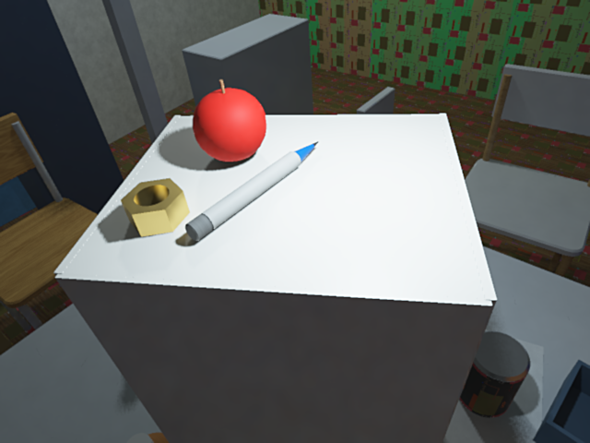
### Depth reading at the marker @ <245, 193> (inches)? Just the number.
11.7

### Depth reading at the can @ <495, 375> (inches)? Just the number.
20.4

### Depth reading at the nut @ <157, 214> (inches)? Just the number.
11.0

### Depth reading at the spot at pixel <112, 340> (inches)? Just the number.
12.2

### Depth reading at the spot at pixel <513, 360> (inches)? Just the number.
20.8

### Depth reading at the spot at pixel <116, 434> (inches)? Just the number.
23.9

